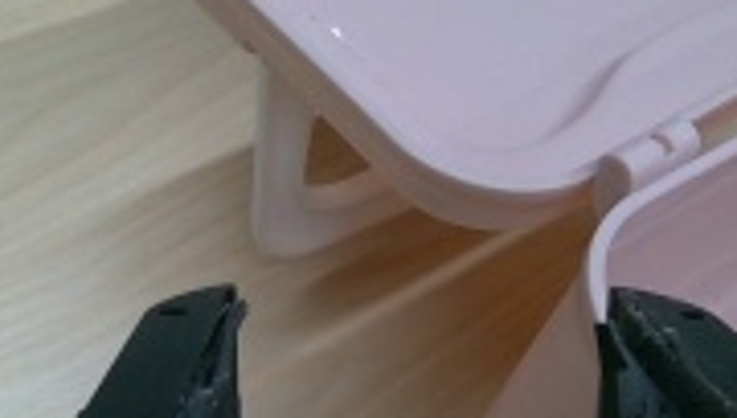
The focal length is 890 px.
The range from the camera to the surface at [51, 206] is 288 millimetres.
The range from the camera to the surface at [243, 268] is 288 millimetres.
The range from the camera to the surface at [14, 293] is 266 millimetres.
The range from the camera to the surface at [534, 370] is 178 millimetres.
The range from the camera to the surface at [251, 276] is 287 millimetres.
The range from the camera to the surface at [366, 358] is 277 millimetres.
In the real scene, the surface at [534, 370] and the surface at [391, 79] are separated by 77 millimetres, point to point.
